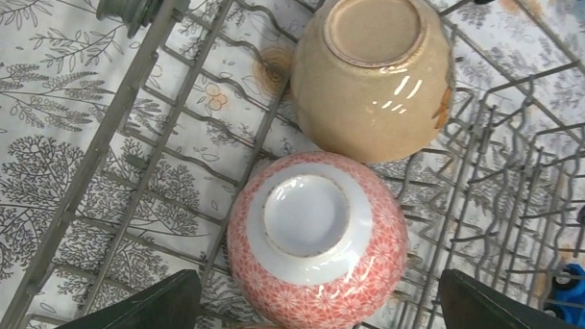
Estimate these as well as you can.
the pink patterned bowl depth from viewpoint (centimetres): 21.5
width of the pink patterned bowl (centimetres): 10.1
